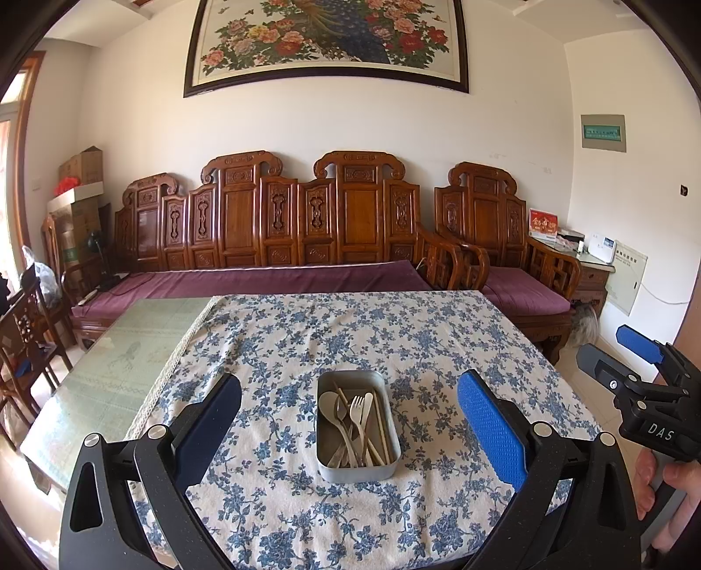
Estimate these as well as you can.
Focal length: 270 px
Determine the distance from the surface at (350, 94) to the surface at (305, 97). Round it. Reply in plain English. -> ~0.3 m
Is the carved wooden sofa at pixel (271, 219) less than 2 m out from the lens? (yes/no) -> yes
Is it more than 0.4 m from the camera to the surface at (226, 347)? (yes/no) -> yes
